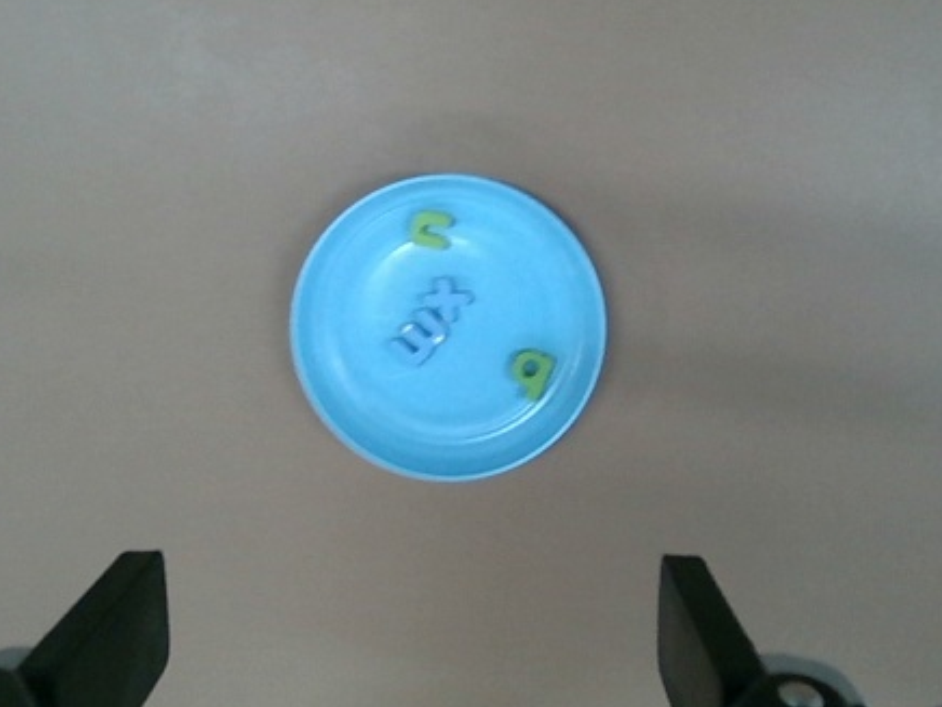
<question>40 centimeters: is the blue plate at pixel (450, 310) wider than that? Yes or no?</question>
<answer>No.</answer>
<question>From the camera, how far is the blue plate at pixel (450, 310)?</question>
<answer>54.6 centimeters.</answer>
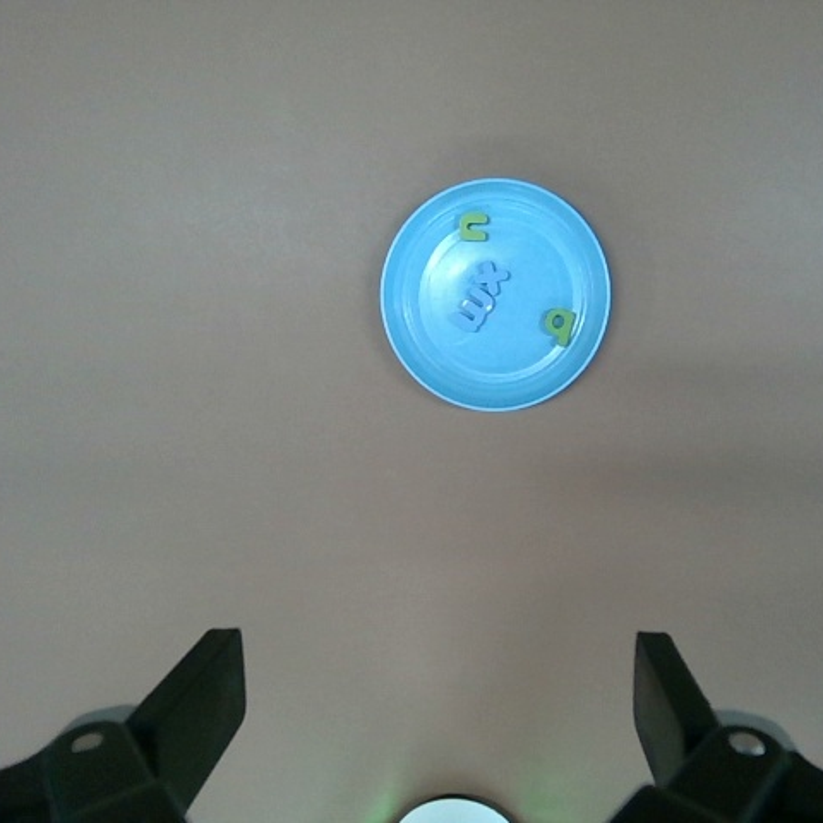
<question>From the camera, how far is the blue plate at pixel (496, 292)?</question>
<answer>59.2 centimeters.</answer>
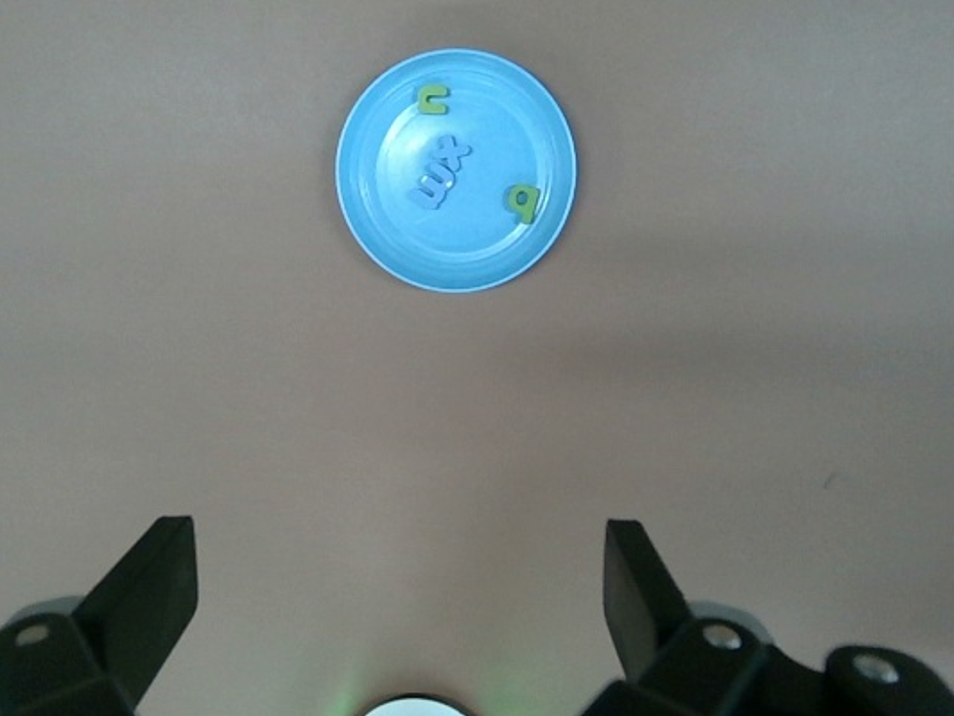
<question>From the camera, how far is the blue plate at pixel (456, 146)?</question>
<answer>58.8 centimeters.</answer>
